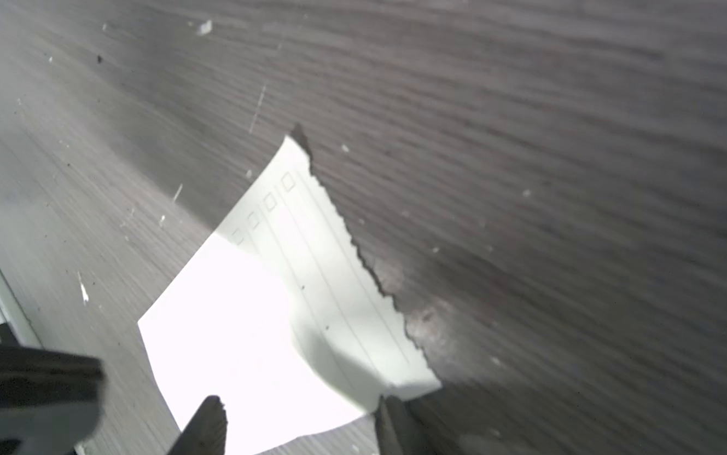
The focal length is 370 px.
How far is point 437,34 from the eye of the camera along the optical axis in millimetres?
76

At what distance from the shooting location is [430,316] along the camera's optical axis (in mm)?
91

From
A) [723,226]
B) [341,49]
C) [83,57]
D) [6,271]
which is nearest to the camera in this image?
[723,226]

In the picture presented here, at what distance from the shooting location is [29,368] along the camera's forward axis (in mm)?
73

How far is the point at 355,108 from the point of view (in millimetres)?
88

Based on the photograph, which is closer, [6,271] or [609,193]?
[609,193]

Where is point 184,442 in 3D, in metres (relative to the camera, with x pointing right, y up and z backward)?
(-0.039, -0.043, -0.077)

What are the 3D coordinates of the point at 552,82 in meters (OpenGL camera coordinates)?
(0.033, 0.024, -0.069)

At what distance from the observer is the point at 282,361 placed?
0.120 m

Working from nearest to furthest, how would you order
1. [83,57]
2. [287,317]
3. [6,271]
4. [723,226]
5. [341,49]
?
1. [723,226]
2. [341,49]
3. [287,317]
4. [83,57]
5. [6,271]

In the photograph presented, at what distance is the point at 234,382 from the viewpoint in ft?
0.447

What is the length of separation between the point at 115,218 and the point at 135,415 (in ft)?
0.341

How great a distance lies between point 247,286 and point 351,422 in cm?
5.1

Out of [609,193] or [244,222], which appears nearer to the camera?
[609,193]

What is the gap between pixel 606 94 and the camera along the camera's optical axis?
66mm

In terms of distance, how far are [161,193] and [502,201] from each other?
12.6cm

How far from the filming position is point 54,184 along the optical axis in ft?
0.658

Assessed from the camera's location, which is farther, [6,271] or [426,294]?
[6,271]

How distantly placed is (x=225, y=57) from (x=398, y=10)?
57 mm

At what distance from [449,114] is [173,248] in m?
0.120

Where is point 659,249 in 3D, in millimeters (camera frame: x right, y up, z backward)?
(47, -3, -67)

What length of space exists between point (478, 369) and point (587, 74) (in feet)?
0.192

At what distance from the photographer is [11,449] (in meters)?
0.074
